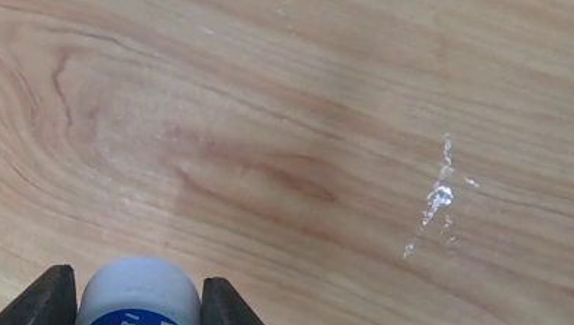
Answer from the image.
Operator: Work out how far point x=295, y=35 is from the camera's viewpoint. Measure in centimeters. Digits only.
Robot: 17.3
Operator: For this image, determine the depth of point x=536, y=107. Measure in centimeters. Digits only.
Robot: 17.1
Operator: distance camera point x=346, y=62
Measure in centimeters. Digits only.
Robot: 17.3
